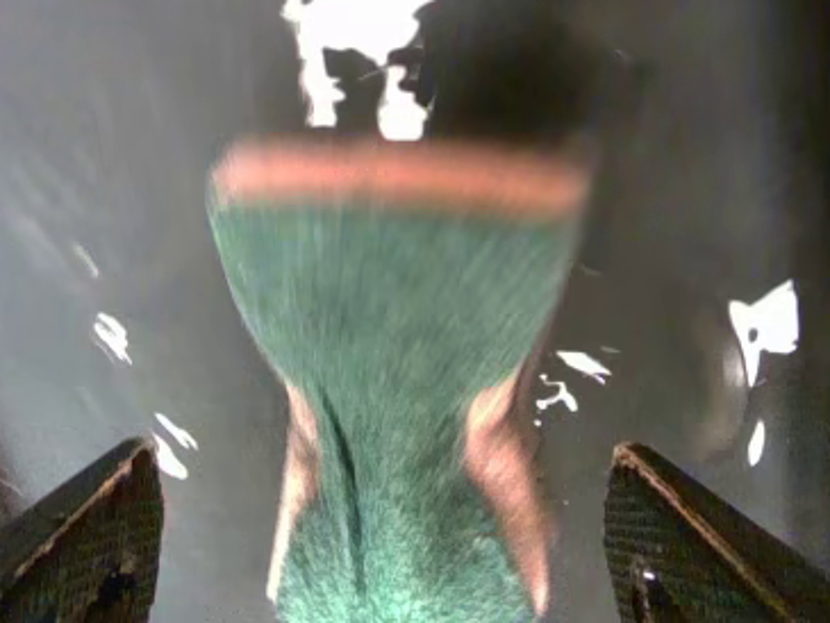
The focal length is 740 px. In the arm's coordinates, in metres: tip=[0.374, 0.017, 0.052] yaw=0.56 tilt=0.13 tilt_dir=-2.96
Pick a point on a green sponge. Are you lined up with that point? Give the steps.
Green sponge: pixel (399, 351)
Going straight down, the gripper lands at: (394, 394)
Offset right in the picture ≈ 0.000 m
Offset up in the picture ≈ 0.008 m
Picture right, in the arm's axes = (cos(yaw), sin(yaw)) = (cos(0.56), sin(0.56)) = (0.847, 0.531)
Picture up, in the arm's axes = (-sin(yaw), cos(yaw)) = (-0.531, 0.847)
Move = offset right · picture right + offset up · picture up = 0.000 · (0.847, 0.531) + 0.008 · (-0.531, 0.847) = (-0.004, 0.007) m
Target = tip + move = (0.374, 0.017) + (-0.004, 0.007) = (0.370, 0.024) m
Distance to move = √((-0.004)² + 0.007²) = 0.008 m
Lined up (within 0.02 m)? 0.008 < 0.02, so yes
